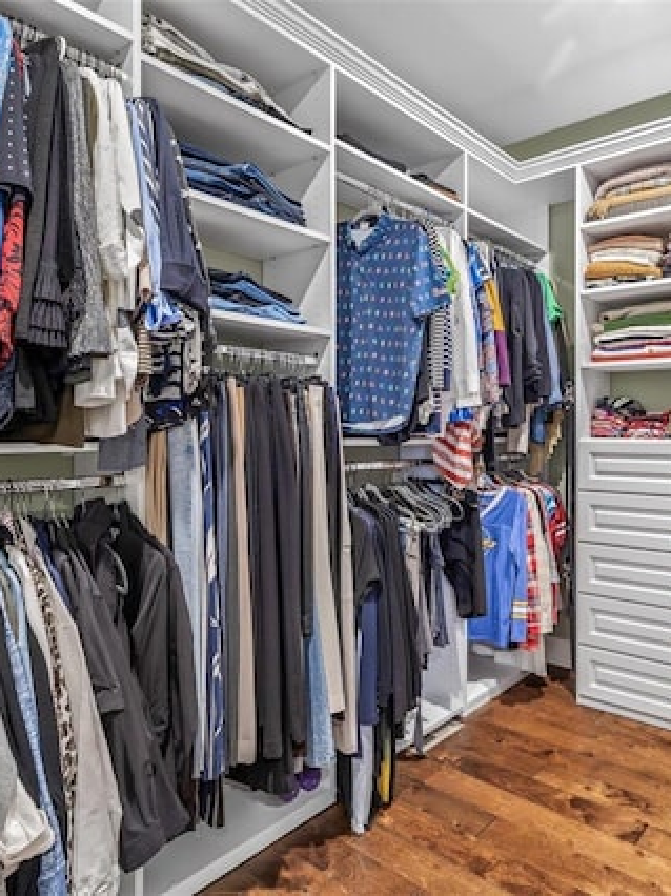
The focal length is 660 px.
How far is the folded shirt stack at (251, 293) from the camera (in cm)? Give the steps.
Endpoints: (209, 301), (304, 319)
Actual size ≈ 27.6 cm
Size in pixels = √((304 - 209)² + (319 - 301)²) = 97 px
Depth = focal length × actual size / size in pixels = 660 × 27.6 / 97 = 187.8 cm
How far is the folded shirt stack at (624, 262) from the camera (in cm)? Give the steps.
Endpoints: (586, 262), (664, 255)
Actual size ≈ 33.2 cm
Size in pixels = √((664 - 586)² + (262 - 255)²) = 78 px
Depth = focal length × actual size / size in pixels = 660 × 33.2 / 78 = 280.9 cm
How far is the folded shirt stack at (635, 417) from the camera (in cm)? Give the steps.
Endpoints: (591, 416), (669, 418)
Actual size ≈ 34.1 cm
Size in pixels = √((669 - 591)² + (418 - 416)²) = 78 px
Depth = focal length × actual size / size in pixels = 660 × 34.1 / 78 = 288.5 cm
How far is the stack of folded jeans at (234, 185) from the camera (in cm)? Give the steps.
Endpoints: (181, 162), (302, 204)
Actual size ≈ 36.0 cm
Size in pixels = √((302 - 181)² + (204 - 162)²) = 128 px
Depth = focal length × actual size / size in pixels = 660 × 36.0 / 128 = 185.6 cm
